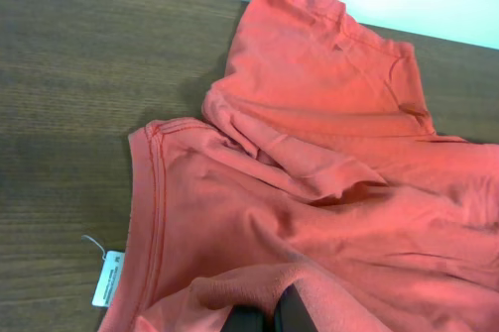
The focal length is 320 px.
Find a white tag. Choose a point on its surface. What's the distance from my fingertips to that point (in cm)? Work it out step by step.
Where the fingertips would meet: pixel (270, 293), depth ≈ 9.5 cm
White tag: pixel (114, 262), depth ≈ 19.7 cm
Ahead = object depth − fingertip depth = 19.7 − 9.5 = 10.2 cm
Right of the fingertips ≈ -9.7 cm
Down from the fingertips ≈ 1.7 cm
Distance = √(ahead² + right² + down²) = √(10.2² + (-9.7)² + 1.7²) = 14.2 cm
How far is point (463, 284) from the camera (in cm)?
26.5
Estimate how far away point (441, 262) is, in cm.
26.9
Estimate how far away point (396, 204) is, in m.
0.253
